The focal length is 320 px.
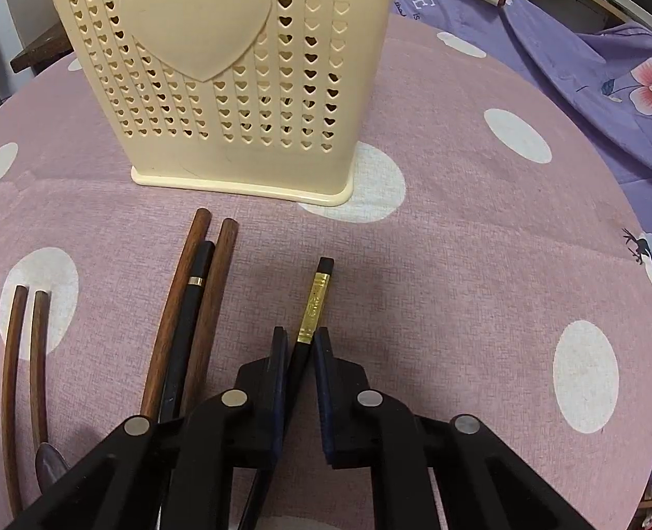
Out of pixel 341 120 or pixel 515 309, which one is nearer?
pixel 341 120

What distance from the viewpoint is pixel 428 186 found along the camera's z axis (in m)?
0.178

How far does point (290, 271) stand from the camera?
0.475 feet

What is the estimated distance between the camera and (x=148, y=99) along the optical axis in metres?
0.112

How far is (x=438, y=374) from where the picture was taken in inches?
5.04

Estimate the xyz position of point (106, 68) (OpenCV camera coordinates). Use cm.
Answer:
(-9.1, -8.3, 9.1)

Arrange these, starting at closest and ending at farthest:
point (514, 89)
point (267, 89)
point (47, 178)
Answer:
point (267, 89) < point (47, 178) < point (514, 89)

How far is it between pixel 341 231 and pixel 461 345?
80mm

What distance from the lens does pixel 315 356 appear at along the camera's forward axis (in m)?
0.111

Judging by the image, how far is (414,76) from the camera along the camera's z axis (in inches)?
9.71

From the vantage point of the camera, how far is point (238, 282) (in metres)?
0.140

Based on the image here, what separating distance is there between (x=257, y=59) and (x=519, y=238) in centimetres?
17.1

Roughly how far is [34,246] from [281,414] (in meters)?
0.181

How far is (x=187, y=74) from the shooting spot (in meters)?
0.098

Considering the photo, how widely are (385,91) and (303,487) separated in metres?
0.263

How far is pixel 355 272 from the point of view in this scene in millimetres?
148

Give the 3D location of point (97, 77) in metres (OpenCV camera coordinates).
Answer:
(-0.100, -0.083, 0.096)

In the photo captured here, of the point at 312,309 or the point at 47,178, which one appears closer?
the point at 312,309

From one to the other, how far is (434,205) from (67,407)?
0.714 feet

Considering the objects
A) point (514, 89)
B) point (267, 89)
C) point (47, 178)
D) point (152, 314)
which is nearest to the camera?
point (267, 89)

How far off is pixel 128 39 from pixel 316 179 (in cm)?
10.9

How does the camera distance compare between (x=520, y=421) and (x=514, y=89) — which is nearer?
(x=520, y=421)

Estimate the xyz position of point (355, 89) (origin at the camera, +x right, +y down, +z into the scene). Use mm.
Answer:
(12, -64, 104)
